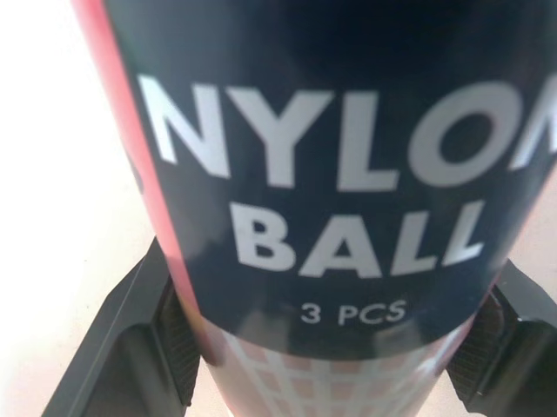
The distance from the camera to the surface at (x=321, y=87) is 4 cm.
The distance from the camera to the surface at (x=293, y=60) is 3 cm.
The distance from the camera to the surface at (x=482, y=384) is 6 cm.
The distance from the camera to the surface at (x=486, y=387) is 6 cm.
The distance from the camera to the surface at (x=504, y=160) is 4 cm.
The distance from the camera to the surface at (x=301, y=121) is 4 cm.
